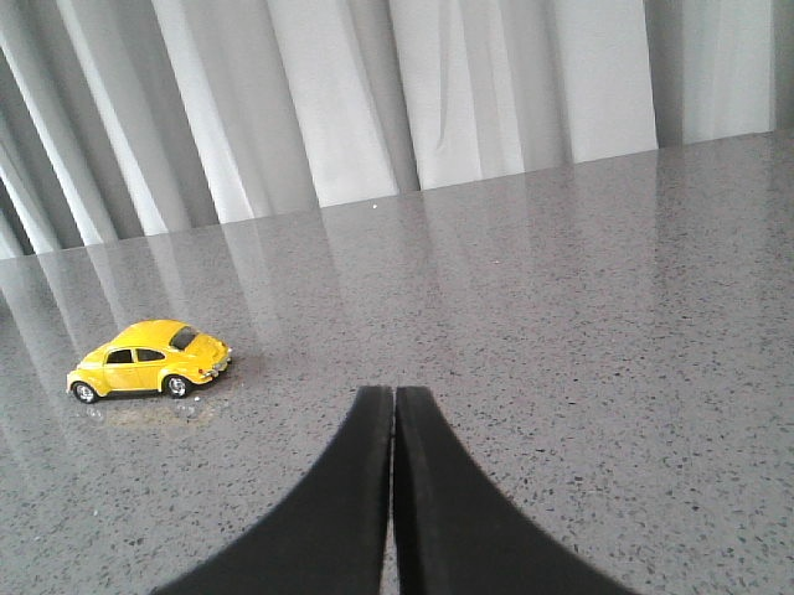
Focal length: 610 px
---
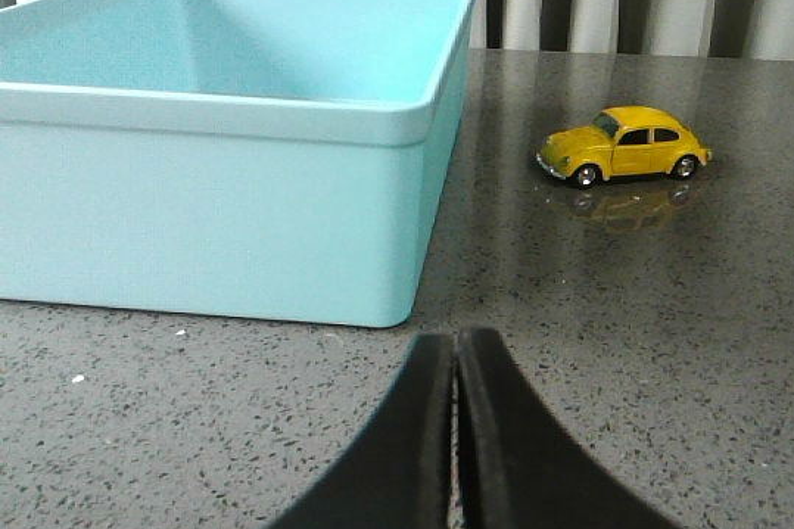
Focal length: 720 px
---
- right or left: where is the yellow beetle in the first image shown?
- left
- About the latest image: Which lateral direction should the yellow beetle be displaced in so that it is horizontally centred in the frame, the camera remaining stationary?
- left
